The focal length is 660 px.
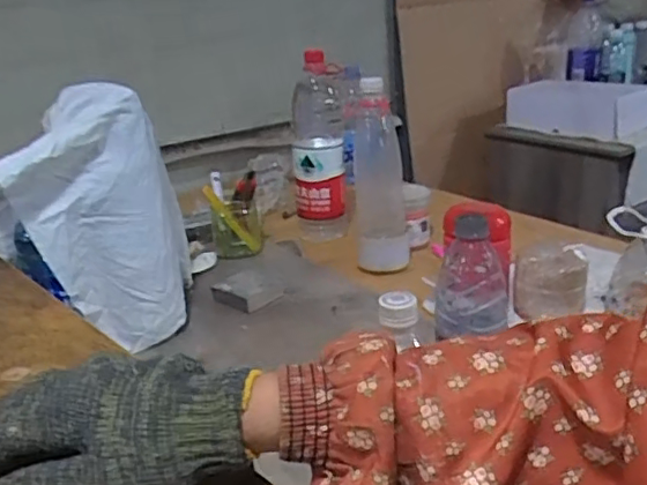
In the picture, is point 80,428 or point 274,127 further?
point 274,127

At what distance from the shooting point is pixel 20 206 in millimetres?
731

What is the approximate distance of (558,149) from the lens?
161.3 cm

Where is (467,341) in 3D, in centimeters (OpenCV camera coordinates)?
(7.6, 5.2, 34.9)

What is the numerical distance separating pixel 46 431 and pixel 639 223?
0.635 m

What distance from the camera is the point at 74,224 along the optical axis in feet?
2.424

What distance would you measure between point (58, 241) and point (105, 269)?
65 millimetres

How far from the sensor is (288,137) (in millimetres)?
1542

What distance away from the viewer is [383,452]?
313mm

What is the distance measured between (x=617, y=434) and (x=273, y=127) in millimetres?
1329

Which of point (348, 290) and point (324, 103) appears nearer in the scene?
point (348, 290)

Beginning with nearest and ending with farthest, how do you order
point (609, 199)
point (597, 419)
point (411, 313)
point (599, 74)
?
point (597, 419), point (411, 313), point (609, 199), point (599, 74)

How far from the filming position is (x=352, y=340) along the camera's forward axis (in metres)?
0.356

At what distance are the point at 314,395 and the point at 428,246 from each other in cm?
76.9

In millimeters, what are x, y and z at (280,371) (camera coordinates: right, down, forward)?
(-23, 68, 349)

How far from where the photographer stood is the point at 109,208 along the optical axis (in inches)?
29.65

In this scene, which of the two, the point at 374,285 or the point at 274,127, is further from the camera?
the point at 274,127

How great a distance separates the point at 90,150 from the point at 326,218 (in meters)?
0.480

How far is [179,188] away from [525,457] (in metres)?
1.247

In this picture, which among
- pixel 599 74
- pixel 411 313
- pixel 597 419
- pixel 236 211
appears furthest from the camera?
pixel 599 74

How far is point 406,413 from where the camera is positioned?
1.056 ft

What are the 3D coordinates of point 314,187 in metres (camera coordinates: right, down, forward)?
(-0.014, -0.091, 1.091)

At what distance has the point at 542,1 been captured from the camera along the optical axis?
72.08 inches
